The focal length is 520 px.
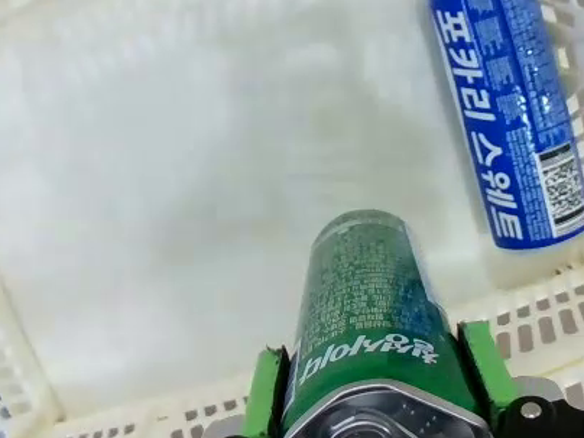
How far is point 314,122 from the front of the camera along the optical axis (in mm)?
265

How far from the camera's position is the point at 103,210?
0.277 m

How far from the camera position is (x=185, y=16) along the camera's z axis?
25.4 centimetres

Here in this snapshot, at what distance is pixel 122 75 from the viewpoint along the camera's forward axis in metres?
0.261

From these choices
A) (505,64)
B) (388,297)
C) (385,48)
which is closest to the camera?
(388,297)

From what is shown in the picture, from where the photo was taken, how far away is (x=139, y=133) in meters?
0.268

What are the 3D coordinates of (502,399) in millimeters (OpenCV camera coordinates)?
(46, 41, 105)

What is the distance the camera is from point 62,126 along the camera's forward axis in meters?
0.268

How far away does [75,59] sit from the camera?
0.852 ft

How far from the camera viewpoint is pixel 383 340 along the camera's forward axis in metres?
0.115

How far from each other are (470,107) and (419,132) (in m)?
0.041

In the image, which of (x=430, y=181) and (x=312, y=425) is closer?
(x=312, y=425)

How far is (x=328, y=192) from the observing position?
27.1cm

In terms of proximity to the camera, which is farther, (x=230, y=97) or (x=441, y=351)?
(x=230, y=97)

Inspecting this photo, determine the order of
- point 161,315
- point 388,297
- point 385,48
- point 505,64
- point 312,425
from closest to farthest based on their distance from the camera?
point 312,425
point 388,297
point 505,64
point 385,48
point 161,315

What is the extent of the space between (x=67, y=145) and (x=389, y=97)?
17.6 cm

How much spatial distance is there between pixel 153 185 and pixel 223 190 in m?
0.038

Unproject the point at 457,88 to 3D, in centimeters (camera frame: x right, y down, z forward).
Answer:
(7.6, -6.0, 22.8)

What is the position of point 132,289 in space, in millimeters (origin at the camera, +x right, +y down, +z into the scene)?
(-90, 40, 285)

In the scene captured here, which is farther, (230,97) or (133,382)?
(133,382)

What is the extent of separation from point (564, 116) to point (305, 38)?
13.3cm

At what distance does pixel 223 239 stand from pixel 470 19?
0.165 m

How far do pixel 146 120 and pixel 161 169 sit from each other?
0.027m
